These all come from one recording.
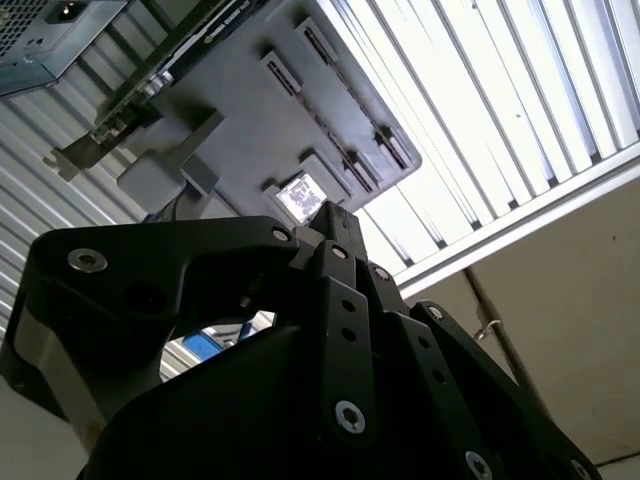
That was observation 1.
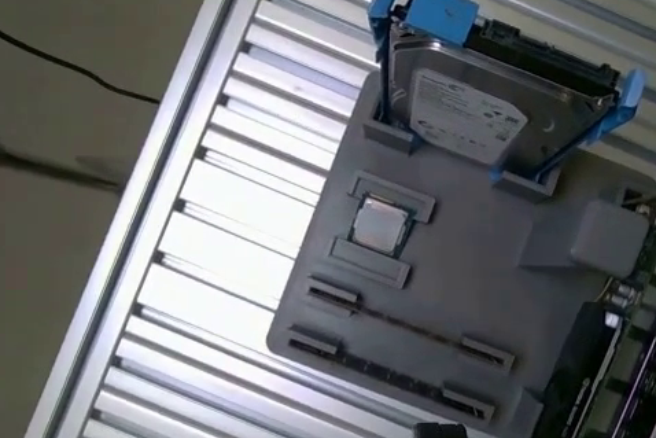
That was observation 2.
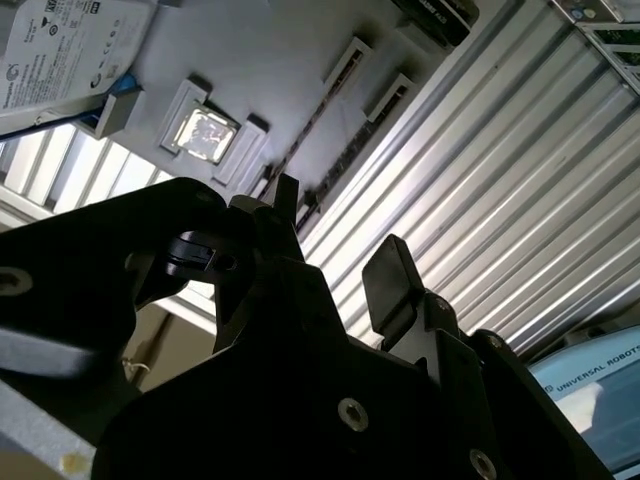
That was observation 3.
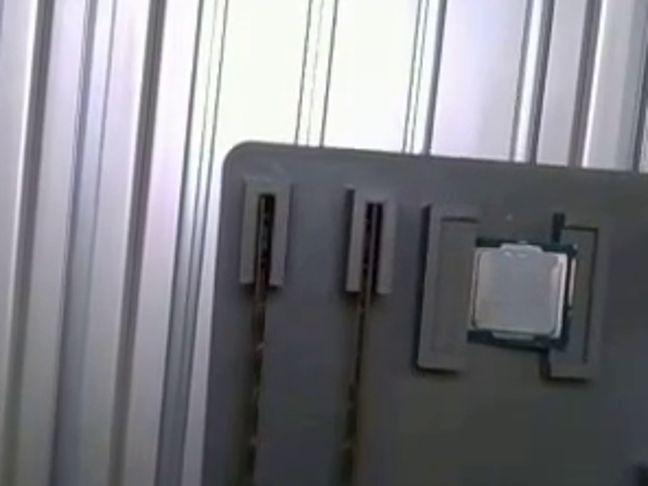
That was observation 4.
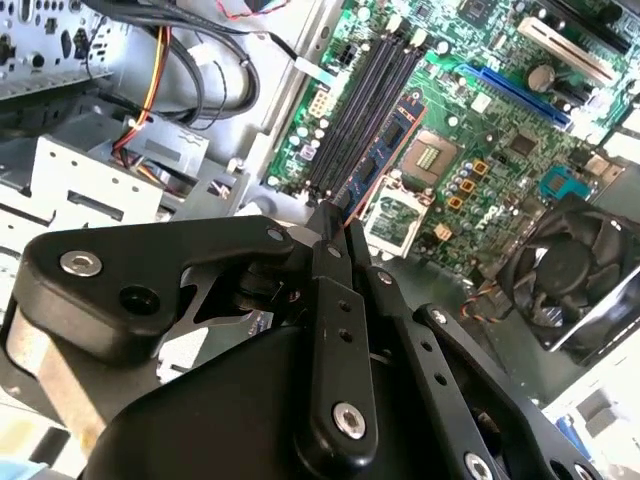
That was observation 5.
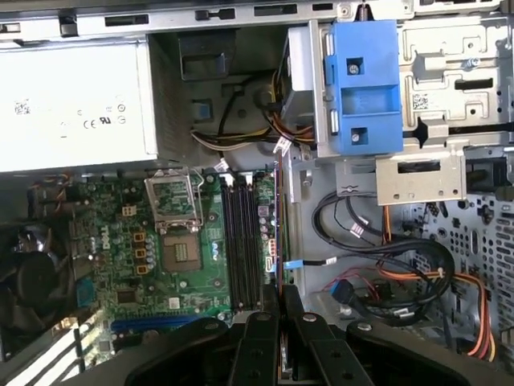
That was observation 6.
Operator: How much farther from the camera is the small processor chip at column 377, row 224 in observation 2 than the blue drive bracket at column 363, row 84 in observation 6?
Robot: 0.166 m.
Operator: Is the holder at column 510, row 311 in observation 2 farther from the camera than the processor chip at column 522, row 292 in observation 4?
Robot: Yes.
